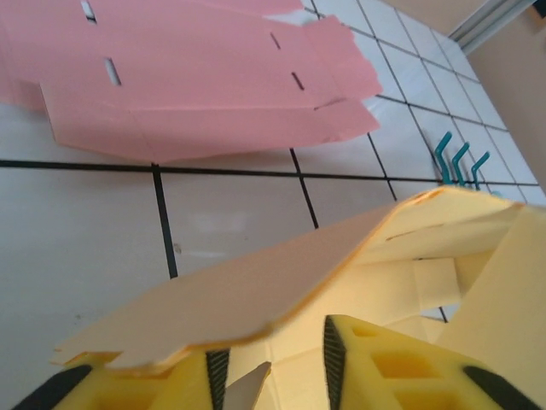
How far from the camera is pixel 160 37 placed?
0.714 feet

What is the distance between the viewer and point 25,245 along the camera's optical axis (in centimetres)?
13.2

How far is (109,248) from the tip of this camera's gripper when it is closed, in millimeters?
93

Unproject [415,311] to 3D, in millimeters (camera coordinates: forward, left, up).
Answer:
(236, -102, -73)

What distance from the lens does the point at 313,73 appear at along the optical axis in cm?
29.4

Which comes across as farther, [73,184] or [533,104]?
[533,104]

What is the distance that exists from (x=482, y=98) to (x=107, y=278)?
0.626 meters

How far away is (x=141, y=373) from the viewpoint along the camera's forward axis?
0.212 ft

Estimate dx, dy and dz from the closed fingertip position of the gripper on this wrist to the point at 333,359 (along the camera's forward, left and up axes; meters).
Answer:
(-0.011, -0.014, -0.003)

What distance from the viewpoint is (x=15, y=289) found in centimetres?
12.5

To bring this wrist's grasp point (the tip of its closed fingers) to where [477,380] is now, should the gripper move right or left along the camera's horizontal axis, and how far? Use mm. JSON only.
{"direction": "right", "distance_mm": 35}

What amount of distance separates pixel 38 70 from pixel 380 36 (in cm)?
39.6

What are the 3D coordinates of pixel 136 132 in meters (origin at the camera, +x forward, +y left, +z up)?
(0.176, 0.071, 0.039)

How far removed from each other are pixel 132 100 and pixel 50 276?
10.1 cm

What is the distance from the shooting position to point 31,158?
0.147m

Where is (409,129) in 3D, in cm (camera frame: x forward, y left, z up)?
(35.9, -14.8, 8.3)

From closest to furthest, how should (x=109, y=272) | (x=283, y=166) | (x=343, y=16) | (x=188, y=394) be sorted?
1. (x=188, y=394)
2. (x=109, y=272)
3. (x=283, y=166)
4. (x=343, y=16)

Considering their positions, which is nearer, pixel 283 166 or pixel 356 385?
pixel 356 385

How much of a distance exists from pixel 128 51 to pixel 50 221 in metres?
0.114

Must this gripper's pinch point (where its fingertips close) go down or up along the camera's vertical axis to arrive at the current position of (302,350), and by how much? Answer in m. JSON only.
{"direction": "down", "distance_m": 0.040}

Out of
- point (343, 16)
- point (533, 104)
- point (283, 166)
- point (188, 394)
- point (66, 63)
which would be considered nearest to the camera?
point (188, 394)

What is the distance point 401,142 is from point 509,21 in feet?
1.560

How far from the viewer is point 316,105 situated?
0.275 metres

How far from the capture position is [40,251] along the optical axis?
13.4 cm

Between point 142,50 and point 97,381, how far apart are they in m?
0.198

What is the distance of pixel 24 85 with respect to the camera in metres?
0.158

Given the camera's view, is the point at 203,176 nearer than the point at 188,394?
No
